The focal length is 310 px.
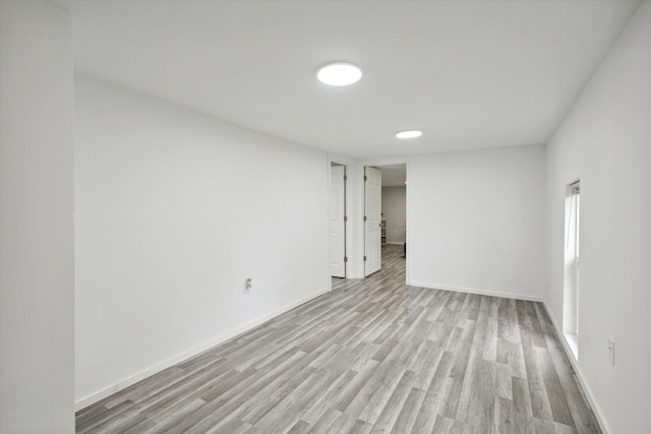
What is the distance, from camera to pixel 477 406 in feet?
7.06

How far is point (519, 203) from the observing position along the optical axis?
468 cm

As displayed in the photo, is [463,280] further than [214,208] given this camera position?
Yes

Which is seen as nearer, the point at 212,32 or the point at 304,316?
the point at 212,32

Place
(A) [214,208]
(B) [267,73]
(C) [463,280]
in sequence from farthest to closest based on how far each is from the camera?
(C) [463,280] → (A) [214,208] → (B) [267,73]

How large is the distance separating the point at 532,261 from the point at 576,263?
1.66 metres

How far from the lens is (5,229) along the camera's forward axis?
1306mm

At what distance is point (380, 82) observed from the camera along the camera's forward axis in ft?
7.52

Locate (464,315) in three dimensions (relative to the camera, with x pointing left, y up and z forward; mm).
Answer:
(-1773, -1260, 3980)

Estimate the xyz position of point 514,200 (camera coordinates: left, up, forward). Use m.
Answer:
(-2.85, 0.25, 4.71)

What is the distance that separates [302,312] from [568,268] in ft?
9.85

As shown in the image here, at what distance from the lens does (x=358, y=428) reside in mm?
1926

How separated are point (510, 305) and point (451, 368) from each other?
2.32 metres

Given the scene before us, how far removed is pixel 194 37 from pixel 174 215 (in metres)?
1.58

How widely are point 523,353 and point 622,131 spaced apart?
2173 mm

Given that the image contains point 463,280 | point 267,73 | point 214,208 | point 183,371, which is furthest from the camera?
point 463,280

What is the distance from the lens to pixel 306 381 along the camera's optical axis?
2461mm

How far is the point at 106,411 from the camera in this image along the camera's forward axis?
6.92 feet

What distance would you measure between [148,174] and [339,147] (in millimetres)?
2870

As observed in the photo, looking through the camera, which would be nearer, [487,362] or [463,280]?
[487,362]

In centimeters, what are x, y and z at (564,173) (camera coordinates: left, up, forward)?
(-241, 44, 315)

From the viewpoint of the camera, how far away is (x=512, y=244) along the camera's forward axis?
474cm

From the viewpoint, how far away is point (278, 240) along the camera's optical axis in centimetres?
409
